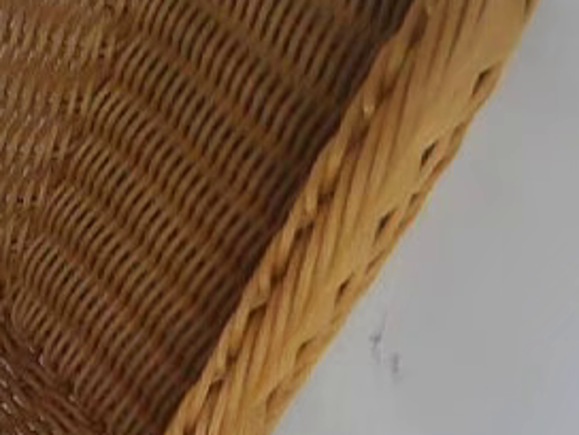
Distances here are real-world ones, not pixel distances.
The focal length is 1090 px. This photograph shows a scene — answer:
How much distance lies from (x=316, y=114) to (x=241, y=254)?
2.04 inches

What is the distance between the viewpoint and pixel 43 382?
0.398 m

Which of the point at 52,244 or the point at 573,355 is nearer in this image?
the point at 573,355

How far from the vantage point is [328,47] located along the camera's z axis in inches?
12.75

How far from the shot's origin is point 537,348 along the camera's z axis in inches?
11.22

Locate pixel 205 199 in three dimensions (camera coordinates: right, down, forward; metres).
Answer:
(-0.027, -0.006, 0.354)

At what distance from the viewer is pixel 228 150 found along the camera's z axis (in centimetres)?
34.7

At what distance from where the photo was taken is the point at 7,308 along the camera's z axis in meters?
0.416

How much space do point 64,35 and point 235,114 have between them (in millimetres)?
72

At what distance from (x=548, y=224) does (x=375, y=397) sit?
0.241ft

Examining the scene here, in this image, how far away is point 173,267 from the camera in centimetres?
36.2

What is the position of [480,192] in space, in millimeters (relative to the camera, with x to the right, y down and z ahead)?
(51, -6, 294)

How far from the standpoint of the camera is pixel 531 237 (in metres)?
0.286

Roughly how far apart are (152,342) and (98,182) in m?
0.061

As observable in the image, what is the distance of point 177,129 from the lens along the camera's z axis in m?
0.360

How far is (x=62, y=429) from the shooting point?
0.384 metres

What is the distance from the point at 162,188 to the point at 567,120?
0.142 meters

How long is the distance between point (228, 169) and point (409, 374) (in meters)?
0.090

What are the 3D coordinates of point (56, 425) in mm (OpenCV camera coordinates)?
(-85, 76, 385)
